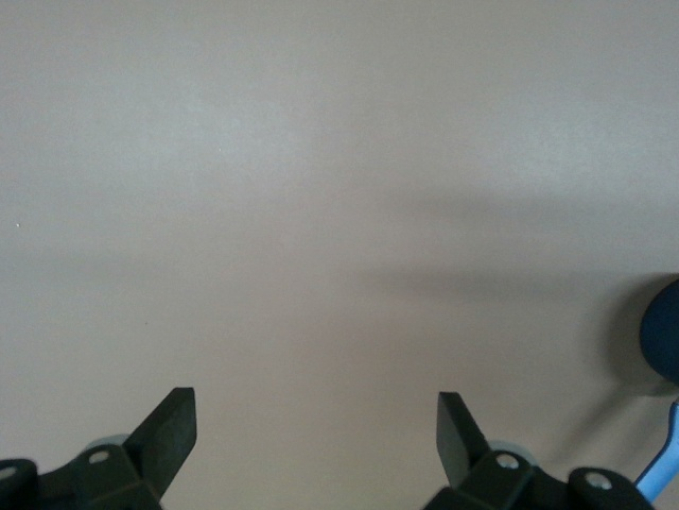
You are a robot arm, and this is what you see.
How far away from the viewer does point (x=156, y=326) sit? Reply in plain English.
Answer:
The depth is 561mm.
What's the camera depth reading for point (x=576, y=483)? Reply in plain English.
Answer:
Around 97mm.
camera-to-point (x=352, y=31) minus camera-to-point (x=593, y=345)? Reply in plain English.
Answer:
Around -81mm, I think.
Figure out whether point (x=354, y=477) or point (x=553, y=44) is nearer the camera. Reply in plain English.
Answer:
Point (x=553, y=44) is nearer.
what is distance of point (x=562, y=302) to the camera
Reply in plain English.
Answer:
Around 549mm.
